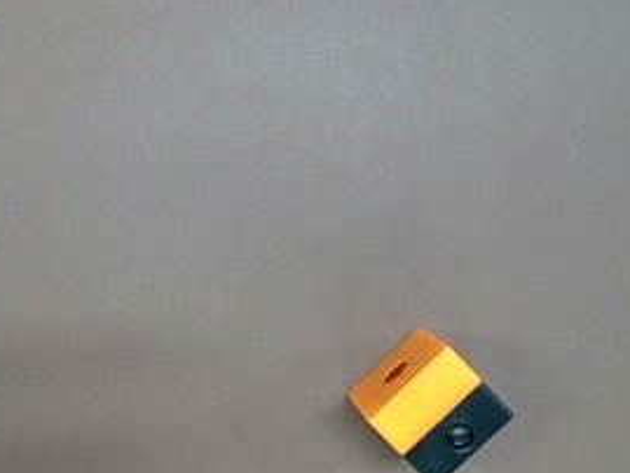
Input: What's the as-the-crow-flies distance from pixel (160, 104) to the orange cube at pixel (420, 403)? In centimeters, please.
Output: About 26.8 centimeters.
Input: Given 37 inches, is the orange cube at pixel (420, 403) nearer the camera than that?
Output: Yep.
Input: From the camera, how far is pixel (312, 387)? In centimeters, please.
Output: About 66.4 centimeters.
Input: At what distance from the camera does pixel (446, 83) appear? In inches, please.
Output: About 26.0 inches.
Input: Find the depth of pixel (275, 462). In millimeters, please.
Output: About 664 millimeters.
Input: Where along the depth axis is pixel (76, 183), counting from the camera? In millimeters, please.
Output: About 628 millimeters.
